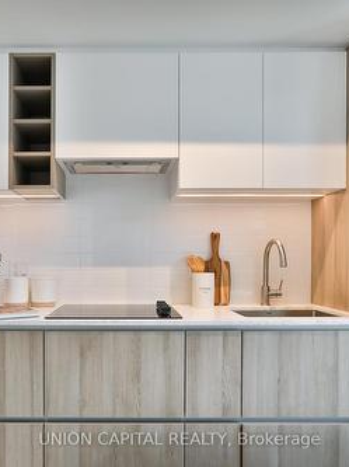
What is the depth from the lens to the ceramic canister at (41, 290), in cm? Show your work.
Opposite edges: (42, 277), (42, 307)
Real span across the view ≈ 17.0 cm
Span in the image = 307 - 277 = 30 px
Focal length ≈ 420 px
Distance from the camera = focal length × real span / span in the image = 420 × 17.0 / 30 = 238.0 cm
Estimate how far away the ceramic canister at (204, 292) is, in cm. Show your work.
Opposite edges: (202, 272), (202, 308)
Real span across the view ≈ 20.7 cm
Span in the image = 308 - 272 = 36 px
Distance from the camera = focal length × real span / span in the image = 420 × 20.7 / 36 = 241.5 cm
